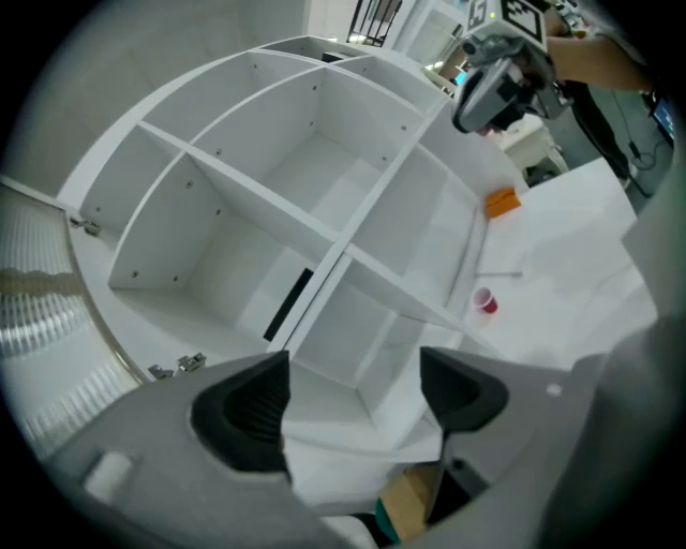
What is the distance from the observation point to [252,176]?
1.206 ft

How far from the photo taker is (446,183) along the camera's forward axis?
23.45 inches

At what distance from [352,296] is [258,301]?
250 millimetres

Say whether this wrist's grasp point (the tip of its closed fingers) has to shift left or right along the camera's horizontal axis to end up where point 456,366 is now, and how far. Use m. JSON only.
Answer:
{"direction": "right", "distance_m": 0.038}

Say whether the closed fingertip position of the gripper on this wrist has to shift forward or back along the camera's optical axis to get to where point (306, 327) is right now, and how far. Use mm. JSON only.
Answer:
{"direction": "forward", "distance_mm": 78}

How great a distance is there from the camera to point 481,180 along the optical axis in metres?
0.547

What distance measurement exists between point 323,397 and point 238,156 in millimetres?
563

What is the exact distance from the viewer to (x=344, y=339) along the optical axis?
0.426m

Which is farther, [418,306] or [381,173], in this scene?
[381,173]

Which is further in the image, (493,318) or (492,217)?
(492,217)

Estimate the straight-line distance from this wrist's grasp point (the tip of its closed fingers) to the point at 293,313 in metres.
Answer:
0.105

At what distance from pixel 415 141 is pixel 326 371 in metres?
0.588

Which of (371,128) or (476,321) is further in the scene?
(476,321)

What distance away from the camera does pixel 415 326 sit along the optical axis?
14.18 inches

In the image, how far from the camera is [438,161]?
597 mm

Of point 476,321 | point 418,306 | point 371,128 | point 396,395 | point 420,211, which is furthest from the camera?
point 420,211

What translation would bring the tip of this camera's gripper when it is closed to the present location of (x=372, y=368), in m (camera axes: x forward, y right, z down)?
(0.297, 0.061, 0.210)

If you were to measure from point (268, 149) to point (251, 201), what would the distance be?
257 millimetres

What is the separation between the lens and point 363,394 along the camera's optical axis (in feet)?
1.184

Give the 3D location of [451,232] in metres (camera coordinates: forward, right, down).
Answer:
(0.566, 0.412, -0.162)

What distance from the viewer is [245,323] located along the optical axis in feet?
1.228

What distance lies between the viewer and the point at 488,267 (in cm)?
50.1

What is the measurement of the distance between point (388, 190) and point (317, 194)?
251mm

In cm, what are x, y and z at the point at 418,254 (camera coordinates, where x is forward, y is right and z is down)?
(52.0, 24.1, -6.3)

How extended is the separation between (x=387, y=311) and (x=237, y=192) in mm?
454

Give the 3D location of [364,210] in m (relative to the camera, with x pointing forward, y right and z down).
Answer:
(0.218, 0.025, -0.088)

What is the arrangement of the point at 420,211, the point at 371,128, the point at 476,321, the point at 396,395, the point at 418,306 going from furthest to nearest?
the point at 420,211 → the point at 476,321 → the point at 371,128 → the point at 396,395 → the point at 418,306
